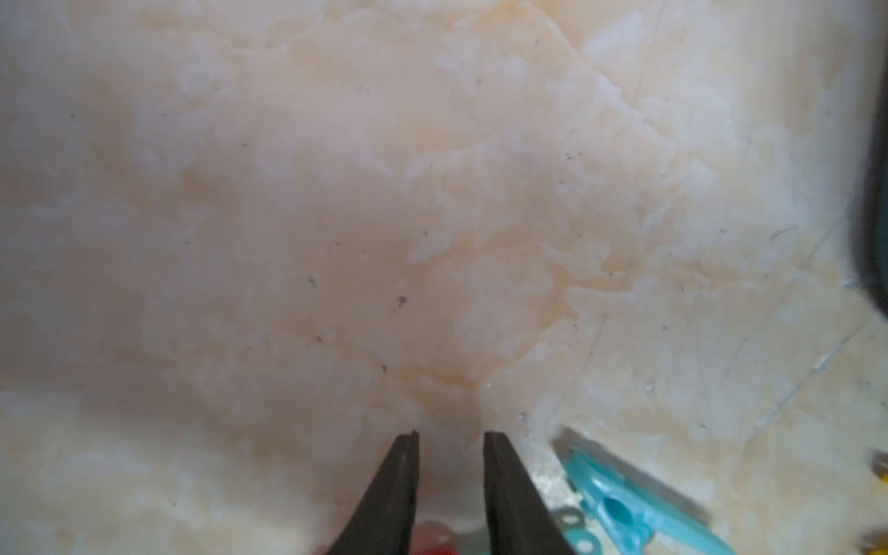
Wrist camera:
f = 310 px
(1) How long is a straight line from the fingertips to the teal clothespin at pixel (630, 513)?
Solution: 59 mm
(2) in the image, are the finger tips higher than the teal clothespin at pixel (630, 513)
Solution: yes
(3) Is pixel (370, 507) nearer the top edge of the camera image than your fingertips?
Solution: no
